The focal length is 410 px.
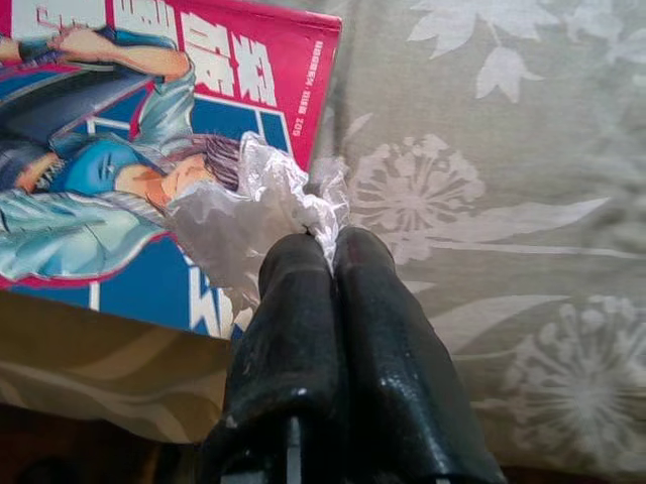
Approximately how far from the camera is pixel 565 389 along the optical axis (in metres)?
0.18

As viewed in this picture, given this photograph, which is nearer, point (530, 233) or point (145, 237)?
point (145, 237)

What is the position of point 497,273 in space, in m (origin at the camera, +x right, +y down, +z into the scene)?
(0.078, 0.016, 0.181)

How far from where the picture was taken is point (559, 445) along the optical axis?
0.608 ft

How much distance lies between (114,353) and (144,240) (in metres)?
0.05

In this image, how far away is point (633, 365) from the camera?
183mm

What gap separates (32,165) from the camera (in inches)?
6.37

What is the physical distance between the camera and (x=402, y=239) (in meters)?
0.18

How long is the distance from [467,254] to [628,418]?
0.10m

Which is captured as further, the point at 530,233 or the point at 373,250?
the point at 530,233

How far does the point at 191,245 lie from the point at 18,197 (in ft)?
0.29

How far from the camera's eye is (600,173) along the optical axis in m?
0.19

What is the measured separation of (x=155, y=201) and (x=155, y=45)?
75 mm

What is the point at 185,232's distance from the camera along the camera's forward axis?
0.12 meters

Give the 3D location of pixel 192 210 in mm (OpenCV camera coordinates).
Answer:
(-35, -8, 109)

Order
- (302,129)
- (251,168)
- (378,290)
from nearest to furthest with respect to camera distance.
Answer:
(378,290) → (251,168) → (302,129)

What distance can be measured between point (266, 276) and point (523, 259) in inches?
5.54

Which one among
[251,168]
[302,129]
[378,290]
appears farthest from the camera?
[302,129]

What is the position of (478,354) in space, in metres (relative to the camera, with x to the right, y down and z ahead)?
(0.068, 0.051, 0.178)

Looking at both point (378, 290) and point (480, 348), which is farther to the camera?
point (480, 348)

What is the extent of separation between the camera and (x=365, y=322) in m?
0.06

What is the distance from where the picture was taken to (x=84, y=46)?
0.18m

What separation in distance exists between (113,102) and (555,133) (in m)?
0.20
